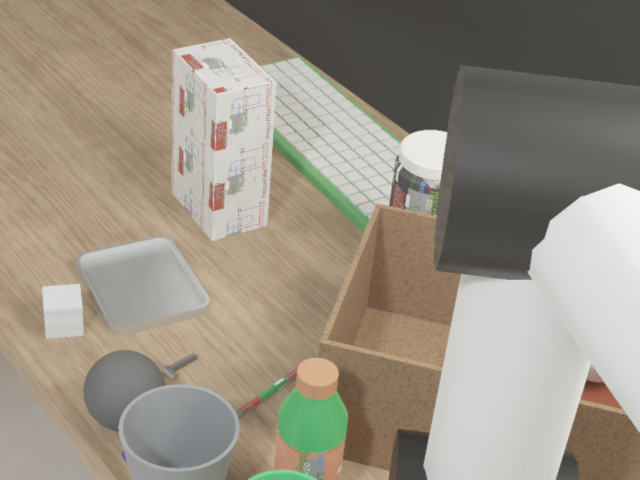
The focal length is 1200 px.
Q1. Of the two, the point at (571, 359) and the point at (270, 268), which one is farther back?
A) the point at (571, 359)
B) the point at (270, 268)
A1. B

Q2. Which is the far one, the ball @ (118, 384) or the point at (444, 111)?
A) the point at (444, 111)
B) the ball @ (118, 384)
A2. A

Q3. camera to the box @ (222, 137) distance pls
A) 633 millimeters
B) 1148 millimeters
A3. B

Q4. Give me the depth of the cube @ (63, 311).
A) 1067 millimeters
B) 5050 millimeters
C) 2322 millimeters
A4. A

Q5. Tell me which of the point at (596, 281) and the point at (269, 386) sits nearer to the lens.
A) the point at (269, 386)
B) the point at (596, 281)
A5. B

